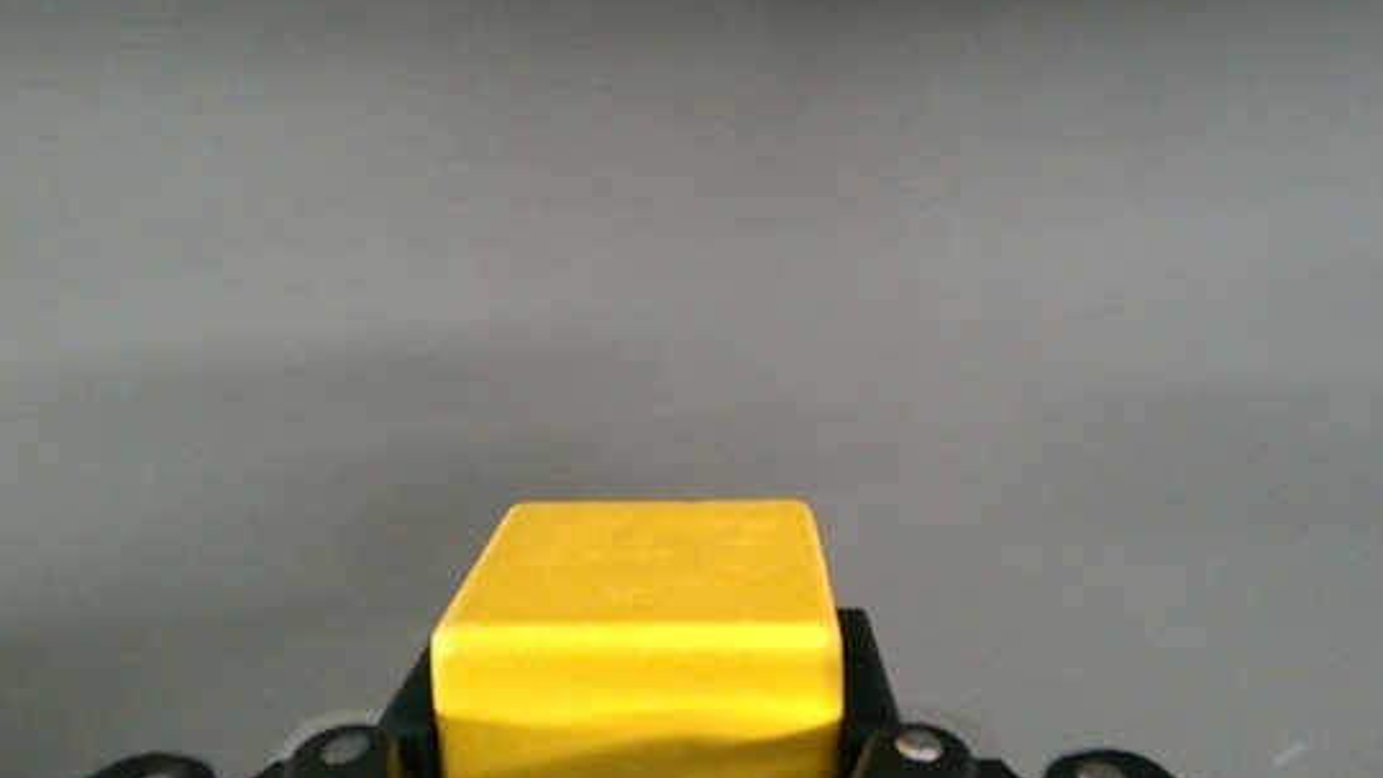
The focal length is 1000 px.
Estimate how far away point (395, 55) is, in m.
0.370
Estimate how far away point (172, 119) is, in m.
0.377
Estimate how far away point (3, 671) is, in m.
0.422
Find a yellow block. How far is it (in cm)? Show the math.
Pixel: (638, 653)
Opposite edges: (439, 717), (838, 717)
Span in pixels = 838 - 439 = 399 px
Actual span ~ 4.7 cm
Distance = focal length * actual span / span in pixels = 1000 * 4.7 / 399 = 11.8 cm
